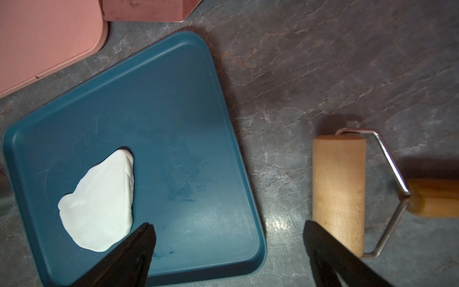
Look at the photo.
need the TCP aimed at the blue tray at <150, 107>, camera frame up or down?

up

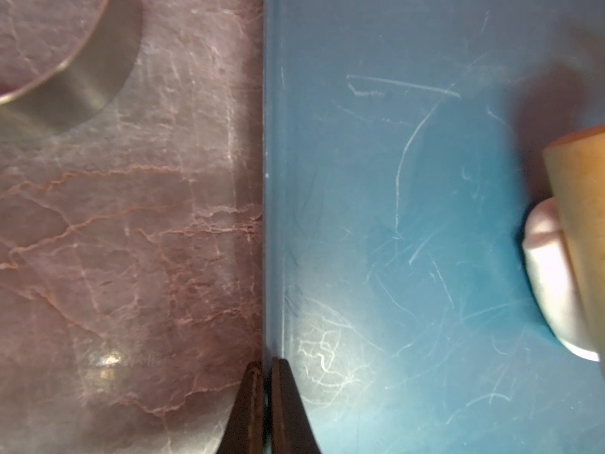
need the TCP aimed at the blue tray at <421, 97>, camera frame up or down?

up

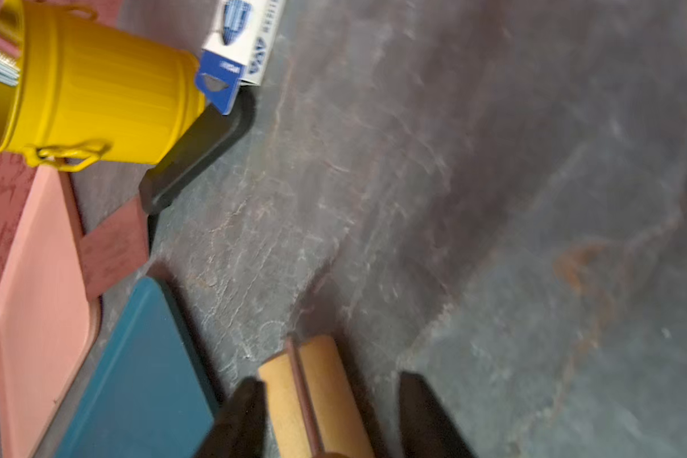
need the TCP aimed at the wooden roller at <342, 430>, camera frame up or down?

down

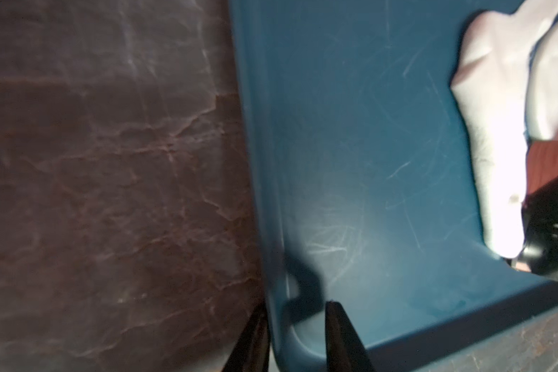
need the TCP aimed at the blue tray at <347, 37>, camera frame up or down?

up

